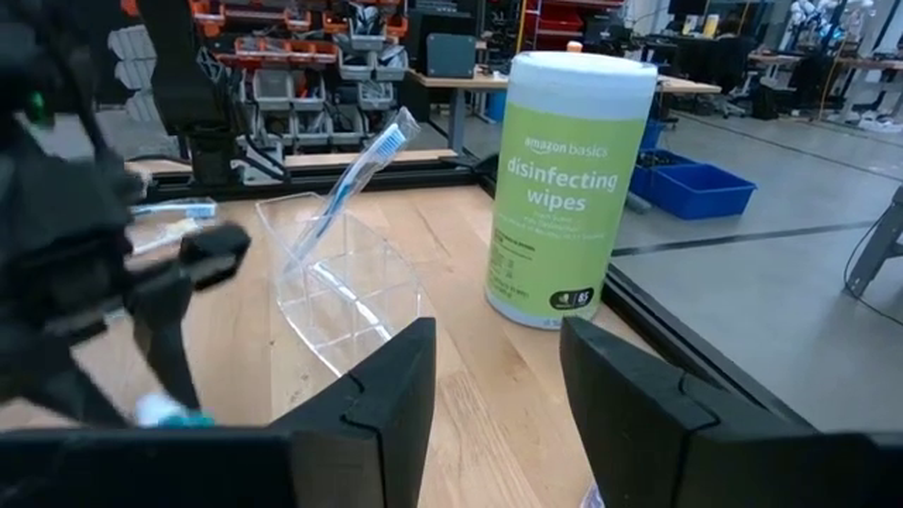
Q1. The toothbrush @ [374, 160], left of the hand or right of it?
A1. Left, as far as I can tell.

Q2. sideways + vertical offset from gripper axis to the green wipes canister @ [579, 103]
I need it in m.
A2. Shift 0.071 m to the right and 0.044 m up.

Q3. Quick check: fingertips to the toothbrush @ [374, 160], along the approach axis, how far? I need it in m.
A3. Looks like 0.280 m.

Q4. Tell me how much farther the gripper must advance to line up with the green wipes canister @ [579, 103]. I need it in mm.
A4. 222 mm.

